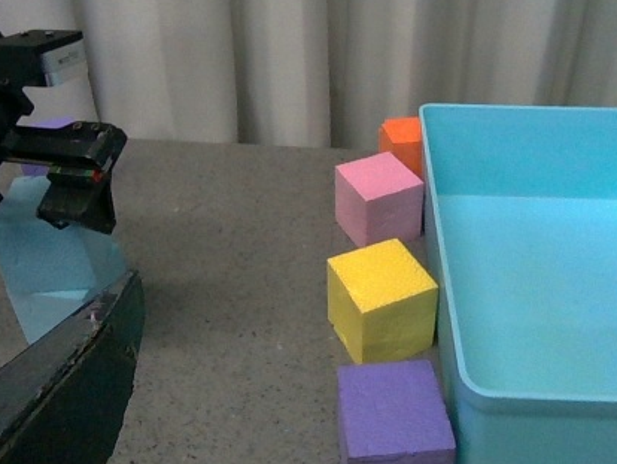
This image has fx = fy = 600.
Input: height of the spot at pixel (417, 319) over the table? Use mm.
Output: 38 mm
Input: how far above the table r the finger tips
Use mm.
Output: 277 mm
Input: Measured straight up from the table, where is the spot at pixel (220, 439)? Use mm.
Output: 0 mm
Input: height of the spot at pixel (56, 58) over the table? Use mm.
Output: 232 mm
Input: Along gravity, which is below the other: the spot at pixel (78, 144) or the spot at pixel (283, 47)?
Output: The spot at pixel (283, 47)
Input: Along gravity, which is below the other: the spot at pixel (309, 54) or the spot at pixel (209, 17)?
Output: The spot at pixel (309, 54)
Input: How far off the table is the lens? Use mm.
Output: 347 mm
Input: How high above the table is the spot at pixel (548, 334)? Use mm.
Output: 0 mm
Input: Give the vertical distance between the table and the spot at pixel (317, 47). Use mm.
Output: 120 mm
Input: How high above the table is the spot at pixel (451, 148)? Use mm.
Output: 55 mm
